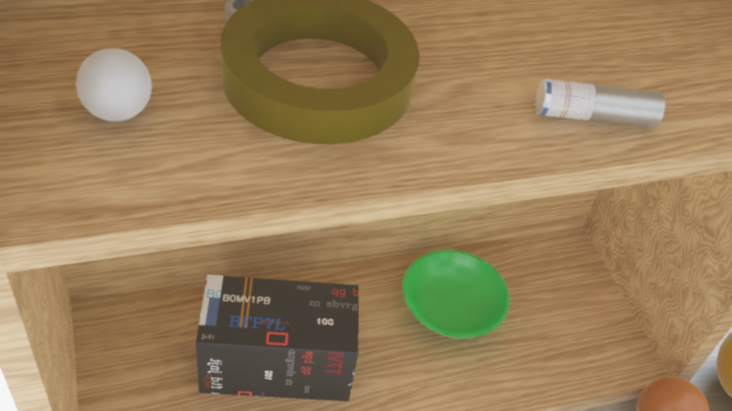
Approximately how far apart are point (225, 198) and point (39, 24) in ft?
0.581

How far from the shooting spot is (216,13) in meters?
0.518

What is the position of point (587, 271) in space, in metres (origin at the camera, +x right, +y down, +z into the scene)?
(0.213, 0.064, 0.799)

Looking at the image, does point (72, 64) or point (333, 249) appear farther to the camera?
point (333, 249)

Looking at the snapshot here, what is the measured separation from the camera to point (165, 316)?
2.332 feet

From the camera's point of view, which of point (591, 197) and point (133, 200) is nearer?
point (133, 200)

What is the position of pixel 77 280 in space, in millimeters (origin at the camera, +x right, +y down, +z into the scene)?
(-239, 62, 688)

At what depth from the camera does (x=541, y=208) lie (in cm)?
79.6

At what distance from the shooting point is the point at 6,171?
0.411 metres

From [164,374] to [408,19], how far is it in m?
0.348

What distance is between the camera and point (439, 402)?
2.249 feet

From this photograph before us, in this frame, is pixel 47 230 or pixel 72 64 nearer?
pixel 47 230

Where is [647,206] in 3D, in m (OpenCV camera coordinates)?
(0.246, 0.001, 0.729)

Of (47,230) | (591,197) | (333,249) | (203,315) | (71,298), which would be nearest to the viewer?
(47,230)

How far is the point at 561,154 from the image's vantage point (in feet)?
1.530

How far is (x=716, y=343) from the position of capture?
2.256 feet

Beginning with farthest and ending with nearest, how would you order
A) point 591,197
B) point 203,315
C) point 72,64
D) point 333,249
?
point 591,197
point 333,249
point 203,315
point 72,64

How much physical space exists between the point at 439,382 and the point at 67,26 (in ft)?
1.329

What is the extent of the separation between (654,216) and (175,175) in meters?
0.458

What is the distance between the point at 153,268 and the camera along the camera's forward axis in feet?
2.307

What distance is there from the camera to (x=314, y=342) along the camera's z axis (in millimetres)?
625

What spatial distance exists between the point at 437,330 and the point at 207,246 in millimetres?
207

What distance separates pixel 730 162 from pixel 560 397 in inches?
11.21
